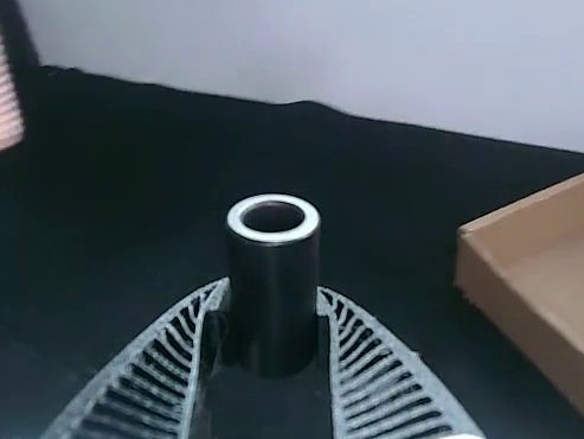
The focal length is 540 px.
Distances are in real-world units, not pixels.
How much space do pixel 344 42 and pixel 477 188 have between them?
0.539 feet

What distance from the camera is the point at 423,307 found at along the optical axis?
321 mm

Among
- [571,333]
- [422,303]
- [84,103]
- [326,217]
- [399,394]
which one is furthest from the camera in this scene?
[84,103]

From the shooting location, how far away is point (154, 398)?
97 mm

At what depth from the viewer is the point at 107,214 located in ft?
1.437

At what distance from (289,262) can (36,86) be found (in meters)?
0.700

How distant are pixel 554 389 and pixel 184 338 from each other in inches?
8.95

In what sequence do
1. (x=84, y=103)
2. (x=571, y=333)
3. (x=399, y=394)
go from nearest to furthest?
(x=399, y=394) → (x=571, y=333) → (x=84, y=103)

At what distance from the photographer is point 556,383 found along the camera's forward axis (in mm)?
269

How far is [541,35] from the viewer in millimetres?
370

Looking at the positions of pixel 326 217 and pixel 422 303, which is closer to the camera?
pixel 422 303

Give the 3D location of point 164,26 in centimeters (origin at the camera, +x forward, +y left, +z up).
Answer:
(53.5, 12.8, 19.3)

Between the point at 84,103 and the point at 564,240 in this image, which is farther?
the point at 84,103

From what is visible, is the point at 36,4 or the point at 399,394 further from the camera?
the point at 36,4

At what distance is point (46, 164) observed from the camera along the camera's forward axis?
522 millimetres

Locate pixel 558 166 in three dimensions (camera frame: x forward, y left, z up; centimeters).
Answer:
(40.2, -19.8, 3.9)

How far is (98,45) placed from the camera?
601mm

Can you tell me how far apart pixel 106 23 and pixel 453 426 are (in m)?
0.589

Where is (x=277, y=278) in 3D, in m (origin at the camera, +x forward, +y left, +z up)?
(0.112, 0.003, -0.012)

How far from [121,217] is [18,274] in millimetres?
84

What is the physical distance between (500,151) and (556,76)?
68 millimetres

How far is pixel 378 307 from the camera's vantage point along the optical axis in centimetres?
32.6

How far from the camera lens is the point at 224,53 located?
520mm
